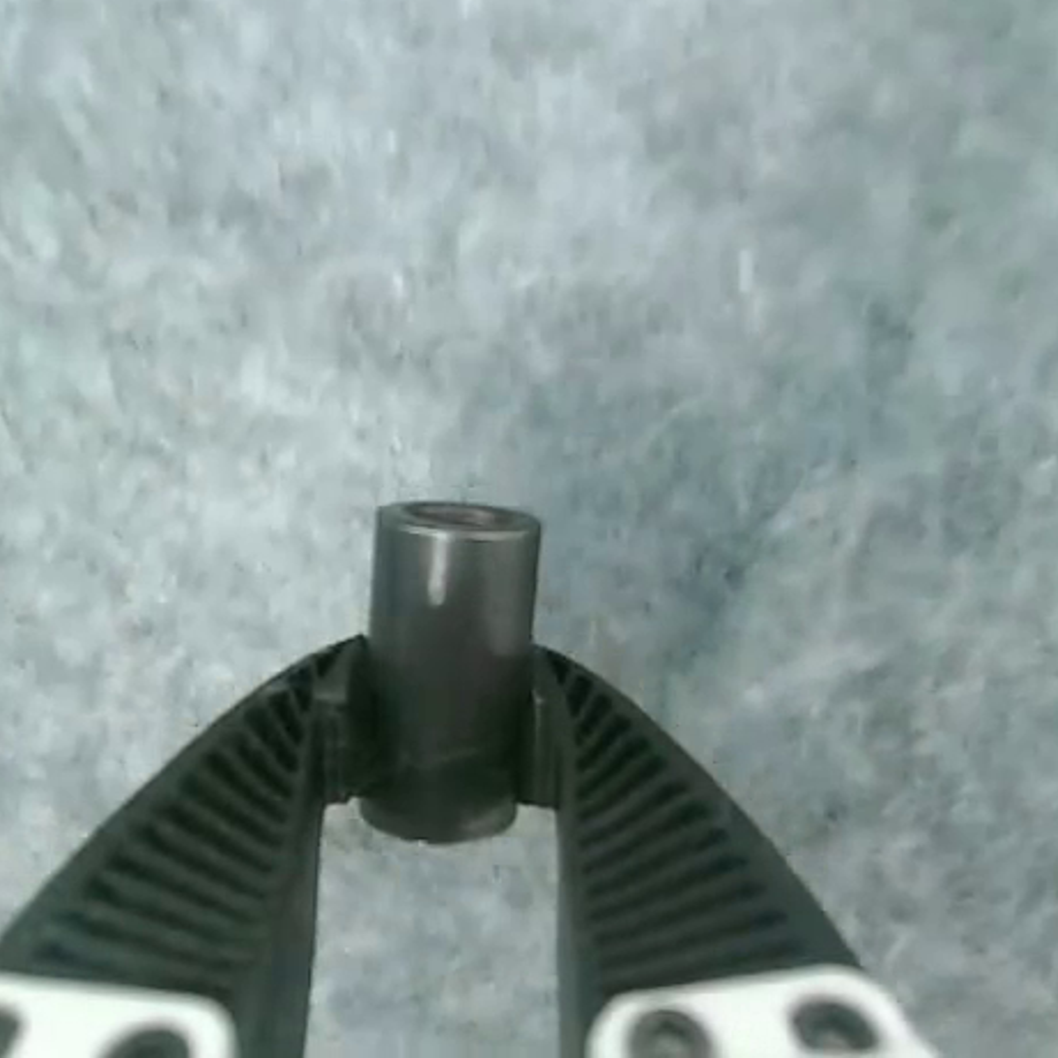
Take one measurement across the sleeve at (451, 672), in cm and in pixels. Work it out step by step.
Actual span ~ 1.8 cm
Opposite edges: (372, 672), (531, 673)
Span in the image = sqrt((531 - 372)**2 + (673 - 672)**2) = 159 px
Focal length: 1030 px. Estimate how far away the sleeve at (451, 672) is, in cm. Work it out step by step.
Depth = focal length * actual span / span in the image = 1030 * 1.8 / 159 = 11.7 cm
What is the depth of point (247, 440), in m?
0.142
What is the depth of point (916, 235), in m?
0.144
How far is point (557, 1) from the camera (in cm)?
13.9
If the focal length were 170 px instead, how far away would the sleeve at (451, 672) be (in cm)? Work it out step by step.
Depth = focal length * actual span / span in the image = 170 * 1.8 / 159 = 1.9 cm
